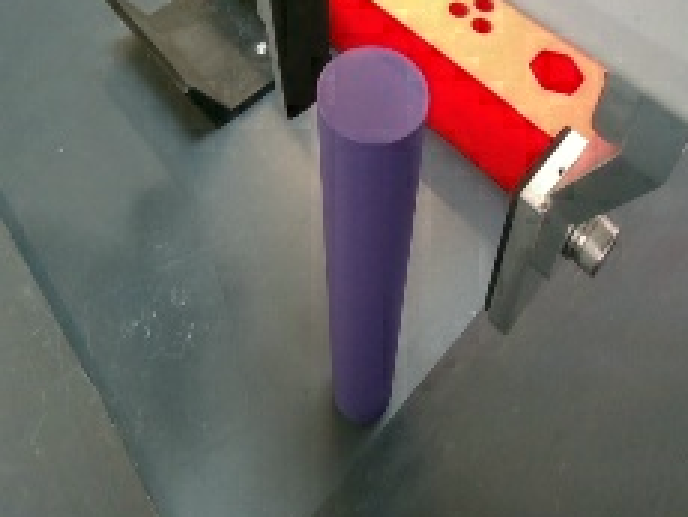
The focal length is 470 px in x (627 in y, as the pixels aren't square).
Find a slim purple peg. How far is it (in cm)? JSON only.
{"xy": [372, 100], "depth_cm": 13.4}
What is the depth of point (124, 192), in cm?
30.9
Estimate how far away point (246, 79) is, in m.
0.354
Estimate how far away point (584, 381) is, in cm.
18.0
